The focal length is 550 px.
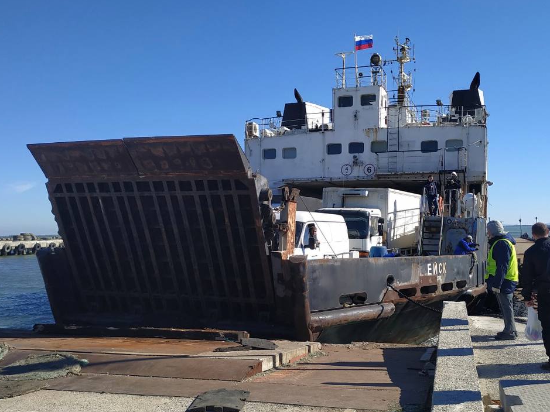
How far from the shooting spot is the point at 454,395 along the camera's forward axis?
3.96 meters

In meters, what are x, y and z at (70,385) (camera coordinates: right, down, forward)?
(-2.03, 1.78, 5.44)

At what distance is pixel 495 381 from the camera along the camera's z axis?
519 centimetres

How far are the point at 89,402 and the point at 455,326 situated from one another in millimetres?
4289

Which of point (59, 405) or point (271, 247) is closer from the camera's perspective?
point (59, 405)

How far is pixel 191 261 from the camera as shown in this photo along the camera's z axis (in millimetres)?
8440

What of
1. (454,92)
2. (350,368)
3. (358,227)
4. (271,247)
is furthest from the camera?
(454,92)

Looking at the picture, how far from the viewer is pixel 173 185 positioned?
313 inches

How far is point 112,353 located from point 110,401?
1.82 metres

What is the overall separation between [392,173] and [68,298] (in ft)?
32.5

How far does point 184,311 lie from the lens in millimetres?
8801

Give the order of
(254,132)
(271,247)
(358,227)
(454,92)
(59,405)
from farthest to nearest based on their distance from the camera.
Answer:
1. (454,92)
2. (254,132)
3. (358,227)
4. (271,247)
5. (59,405)

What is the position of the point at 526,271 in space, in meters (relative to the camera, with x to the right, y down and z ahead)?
(2.75, 0.72, 5.88)

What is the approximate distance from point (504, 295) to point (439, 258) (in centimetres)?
366

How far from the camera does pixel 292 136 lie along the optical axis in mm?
17132

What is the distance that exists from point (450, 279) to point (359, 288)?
320 centimetres

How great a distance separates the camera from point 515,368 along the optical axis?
564cm

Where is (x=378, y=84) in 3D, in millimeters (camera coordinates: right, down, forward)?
(3245, -3814, 17301)

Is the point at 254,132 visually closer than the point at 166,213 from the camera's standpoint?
No

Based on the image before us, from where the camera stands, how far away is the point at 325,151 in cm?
1700

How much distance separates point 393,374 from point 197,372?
203cm

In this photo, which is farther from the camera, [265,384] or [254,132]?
[254,132]

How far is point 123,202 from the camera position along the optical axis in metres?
8.45
